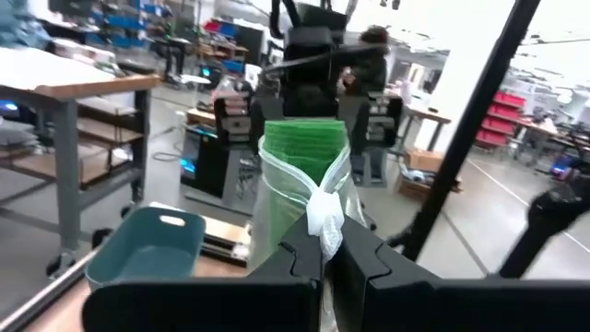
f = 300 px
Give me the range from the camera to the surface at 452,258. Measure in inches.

110.6 inches

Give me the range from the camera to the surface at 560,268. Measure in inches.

123.3 inches

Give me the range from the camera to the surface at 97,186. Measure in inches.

65.8 inches

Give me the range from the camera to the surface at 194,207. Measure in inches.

98.5 inches

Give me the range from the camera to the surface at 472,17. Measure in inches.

176.2 inches

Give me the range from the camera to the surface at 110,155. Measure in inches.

69.2 inches

